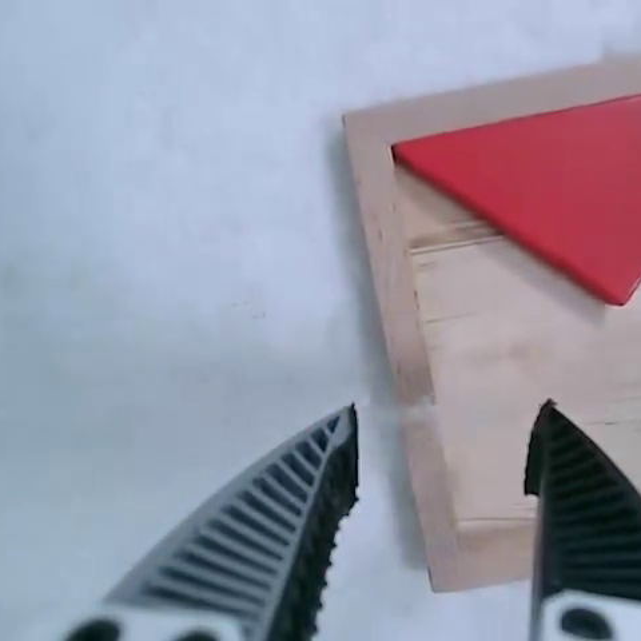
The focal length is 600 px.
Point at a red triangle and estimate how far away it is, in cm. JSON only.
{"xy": [590, 180], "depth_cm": 14.6}
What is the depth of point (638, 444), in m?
0.155
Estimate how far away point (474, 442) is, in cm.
15.6
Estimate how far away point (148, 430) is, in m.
0.157
